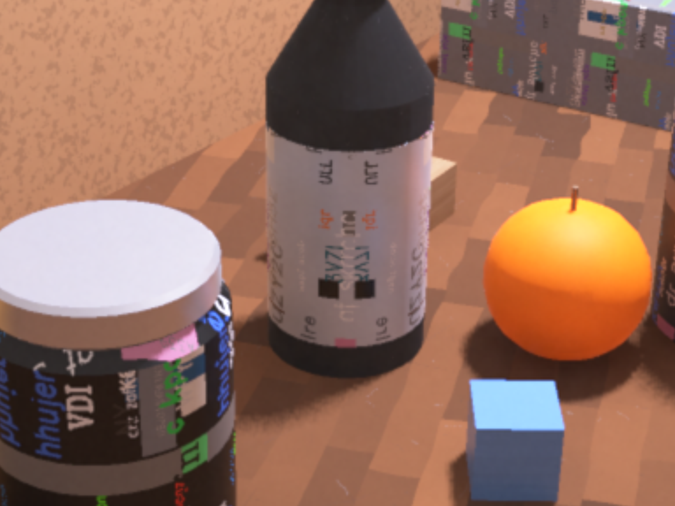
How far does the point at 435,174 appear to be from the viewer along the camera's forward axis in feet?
2.333

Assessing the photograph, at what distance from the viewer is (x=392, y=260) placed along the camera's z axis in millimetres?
583

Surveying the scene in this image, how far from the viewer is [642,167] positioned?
787 millimetres

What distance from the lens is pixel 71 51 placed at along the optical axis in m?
0.698

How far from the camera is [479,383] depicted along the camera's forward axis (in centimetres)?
54.4

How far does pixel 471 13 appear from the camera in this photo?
34.10 inches

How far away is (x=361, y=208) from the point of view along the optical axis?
1.860 ft

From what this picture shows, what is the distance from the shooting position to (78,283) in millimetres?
448

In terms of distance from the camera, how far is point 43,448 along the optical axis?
17.93 inches
